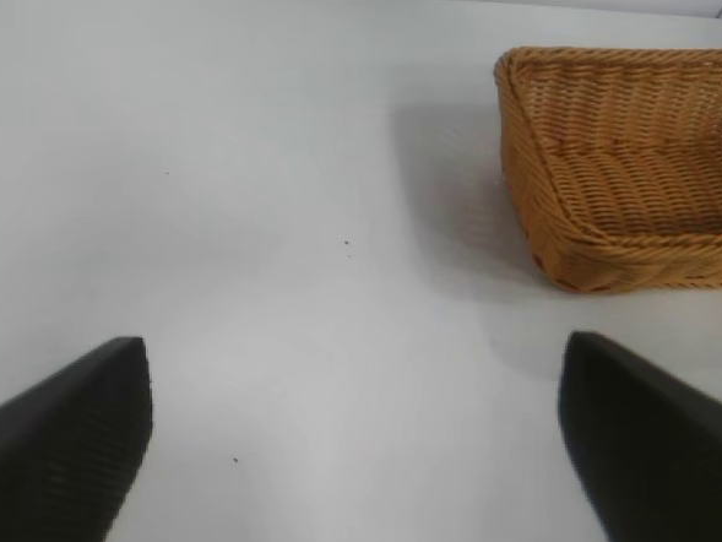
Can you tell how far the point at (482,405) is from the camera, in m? roughly 0.384 metres
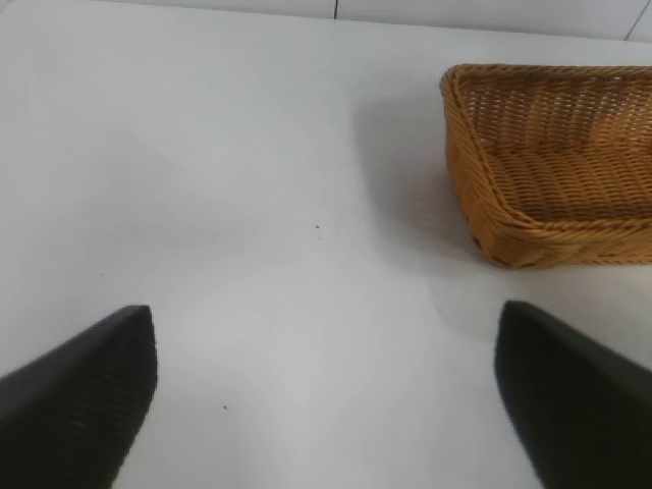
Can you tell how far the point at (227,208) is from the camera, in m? roughly 0.454 metres
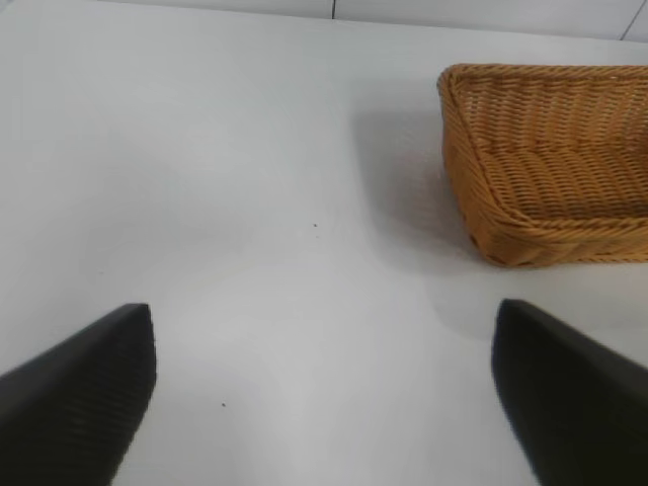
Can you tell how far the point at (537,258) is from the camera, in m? roughly 0.407 metres
